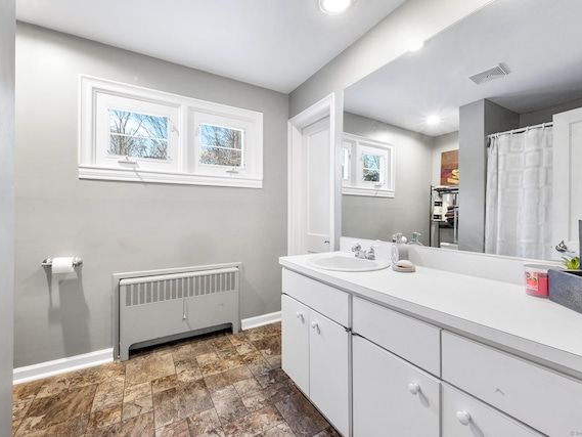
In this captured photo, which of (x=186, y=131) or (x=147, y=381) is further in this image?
(x=186, y=131)

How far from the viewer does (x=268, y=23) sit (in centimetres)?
177

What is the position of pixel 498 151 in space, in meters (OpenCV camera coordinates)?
(0.98, -0.31, 1.19)

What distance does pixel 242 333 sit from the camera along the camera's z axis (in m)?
2.48

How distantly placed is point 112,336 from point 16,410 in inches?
23.5

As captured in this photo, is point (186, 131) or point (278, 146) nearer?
point (186, 131)

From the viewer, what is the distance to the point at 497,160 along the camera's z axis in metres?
1.19

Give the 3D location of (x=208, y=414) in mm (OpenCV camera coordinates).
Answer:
(-464, 1106, 1464)

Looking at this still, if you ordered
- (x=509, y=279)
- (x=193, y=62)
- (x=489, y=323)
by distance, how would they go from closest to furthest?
1. (x=489, y=323)
2. (x=509, y=279)
3. (x=193, y=62)

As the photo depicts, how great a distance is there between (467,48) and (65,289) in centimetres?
294

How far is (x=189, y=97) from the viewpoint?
232 centimetres

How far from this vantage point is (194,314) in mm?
2270

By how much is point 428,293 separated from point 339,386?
651mm

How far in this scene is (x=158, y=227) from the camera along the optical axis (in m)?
2.21

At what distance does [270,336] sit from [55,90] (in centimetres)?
255

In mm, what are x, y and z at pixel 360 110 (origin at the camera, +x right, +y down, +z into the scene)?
(518, -803, 1901)

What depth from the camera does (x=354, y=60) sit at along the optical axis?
6.34 ft

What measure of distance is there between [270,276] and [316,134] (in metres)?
1.54

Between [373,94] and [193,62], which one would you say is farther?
[193,62]

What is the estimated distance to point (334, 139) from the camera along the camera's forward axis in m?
2.09

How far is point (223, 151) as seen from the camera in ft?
8.24

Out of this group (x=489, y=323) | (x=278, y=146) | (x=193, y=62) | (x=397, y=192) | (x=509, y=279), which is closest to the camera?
(x=489, y=323)

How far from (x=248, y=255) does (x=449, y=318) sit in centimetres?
205
